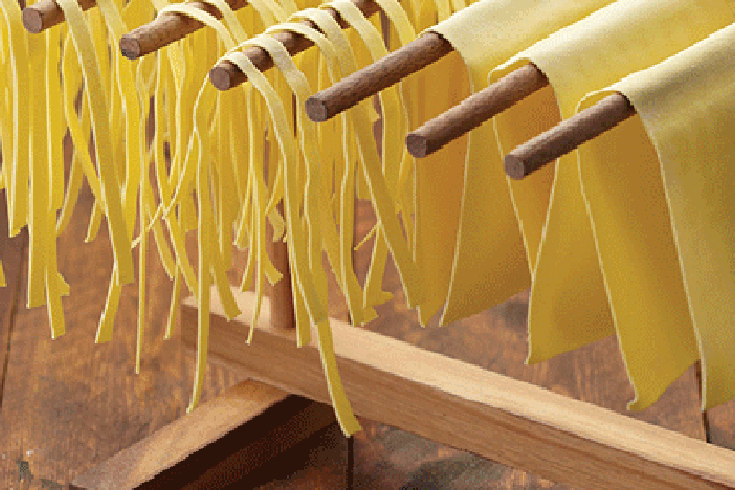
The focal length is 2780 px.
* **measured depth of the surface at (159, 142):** 41.0 inches.
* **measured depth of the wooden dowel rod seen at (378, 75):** 36.3 inches.
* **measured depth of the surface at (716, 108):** 36.9 inches.
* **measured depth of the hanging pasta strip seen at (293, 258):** 37.9 inches.
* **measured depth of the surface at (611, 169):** 37.4 inches.
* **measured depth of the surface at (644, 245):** 38.1 inches.
